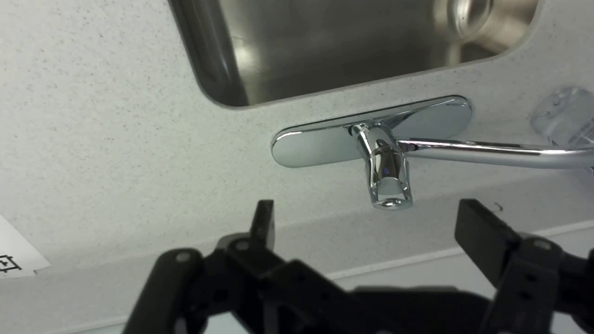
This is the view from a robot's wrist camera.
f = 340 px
Which is further off, pixel (x=231, y=150) or the spout near (x=501, y=154)?
Answer: Pixel (x=231, y=150).
i need the depth for pixel (x=258, y=268)
I need it in centimeters.
Answer: 10 centimetres.
Camera-to-pixel (x=42, y=127) range in centimeters?
Answer: 37 centimetres.
